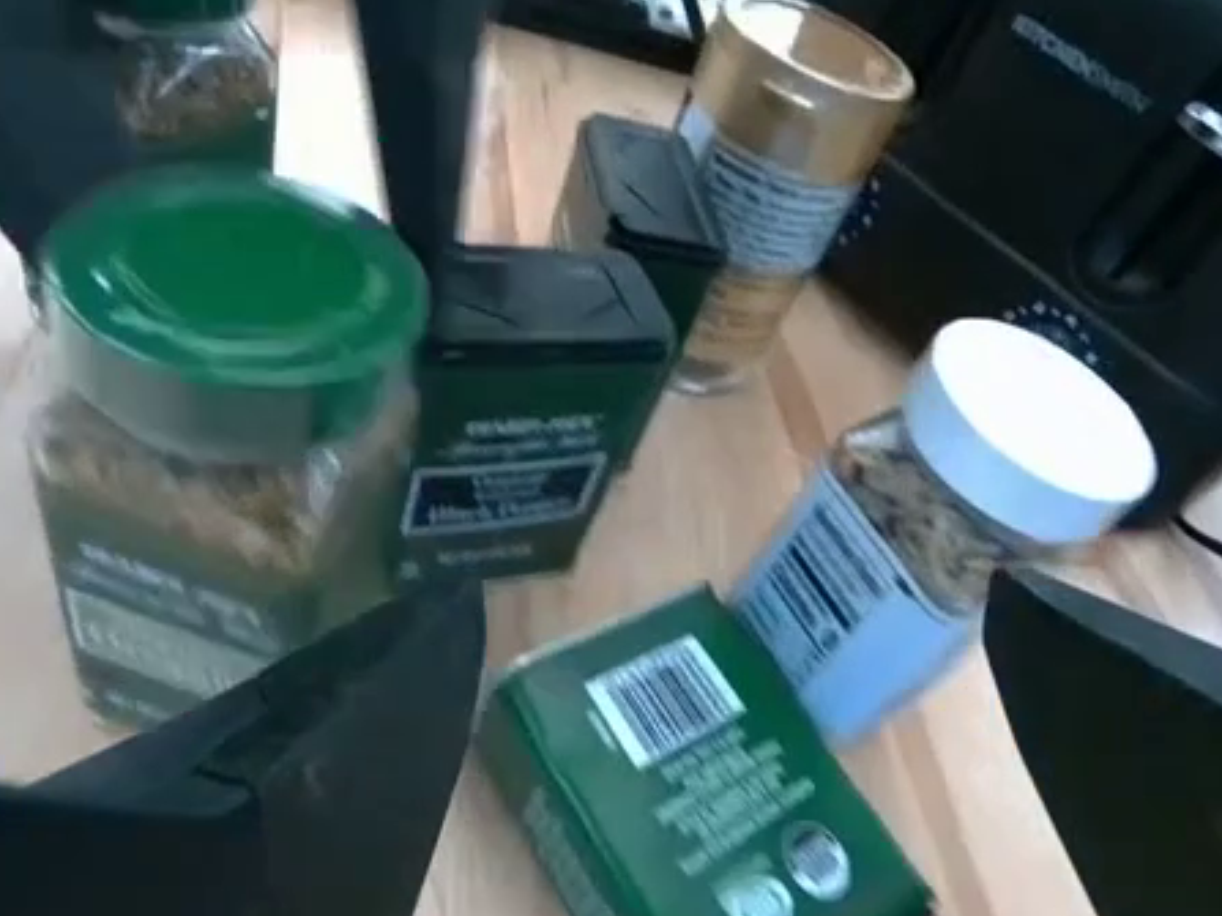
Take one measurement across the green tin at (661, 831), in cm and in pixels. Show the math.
Physical size ≈ 6.0 cm
Edges: (556, 890), (824, 741)
Size in the image = √((824 − 556)² + (890 − 741)²) = 307 px
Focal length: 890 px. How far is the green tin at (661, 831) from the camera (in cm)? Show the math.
Distance from the camera = focal length × physical size ÷ size in the image = 890 × 6.0 ÷ 307 = 17.4 cm
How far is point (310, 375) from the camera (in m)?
0.104
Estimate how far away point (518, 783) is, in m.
0.173
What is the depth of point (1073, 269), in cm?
29.9
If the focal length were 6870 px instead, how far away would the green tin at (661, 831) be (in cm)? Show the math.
Distance from the camera = focal length × physical size ÷ size in the image = 6870 × 6.0 ÷ 307 = 134.3 cm
